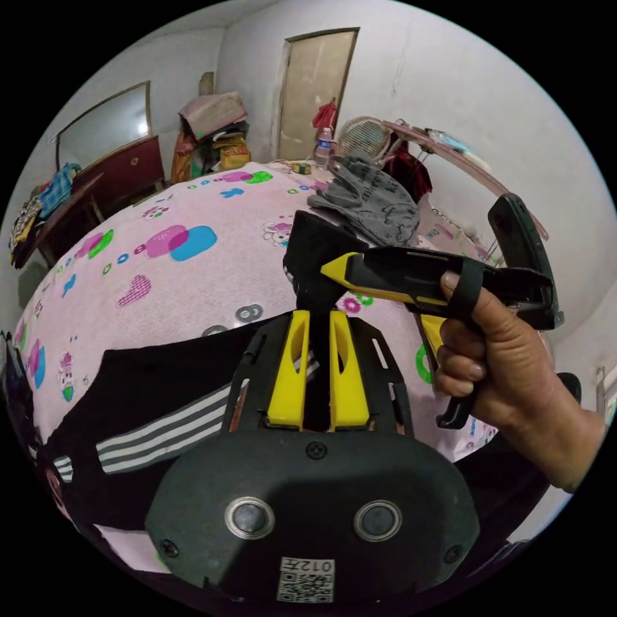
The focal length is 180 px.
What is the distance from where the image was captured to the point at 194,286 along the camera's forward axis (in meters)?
0.39

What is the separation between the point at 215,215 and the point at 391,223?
634mm

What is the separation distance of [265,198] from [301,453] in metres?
0.81

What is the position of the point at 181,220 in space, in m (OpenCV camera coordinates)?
(-0.476, -0.335, 0.507)

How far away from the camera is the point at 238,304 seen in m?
0.39

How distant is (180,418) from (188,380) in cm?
7.3

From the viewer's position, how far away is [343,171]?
2.075 ft

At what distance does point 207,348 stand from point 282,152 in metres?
2.65

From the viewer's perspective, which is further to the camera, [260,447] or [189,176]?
[189,176]

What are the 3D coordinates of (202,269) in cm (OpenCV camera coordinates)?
(-28.9, -11.1, 41.6)

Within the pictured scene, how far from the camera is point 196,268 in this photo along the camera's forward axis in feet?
1.36

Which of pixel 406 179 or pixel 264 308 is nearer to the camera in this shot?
pixel 264 308

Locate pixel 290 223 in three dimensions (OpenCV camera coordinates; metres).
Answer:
(-0.075, -0.301, 0.568)

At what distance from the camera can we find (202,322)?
350mm

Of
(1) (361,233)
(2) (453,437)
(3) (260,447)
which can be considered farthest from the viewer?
(1) (361,233)

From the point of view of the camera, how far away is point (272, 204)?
626 mm

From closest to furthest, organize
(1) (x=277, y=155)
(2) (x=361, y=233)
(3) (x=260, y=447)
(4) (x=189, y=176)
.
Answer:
(3) (x=260, y=447) → (2) (x=361, y=233) → (1) (x=277, y=155) → (4) (x=189, y=176)

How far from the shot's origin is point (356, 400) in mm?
68

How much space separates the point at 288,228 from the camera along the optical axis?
556 millimetres

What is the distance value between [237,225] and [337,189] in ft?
1.46

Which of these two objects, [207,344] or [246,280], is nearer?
[207,344]

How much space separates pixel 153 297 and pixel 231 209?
0.42 meters

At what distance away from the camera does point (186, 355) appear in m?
0.29
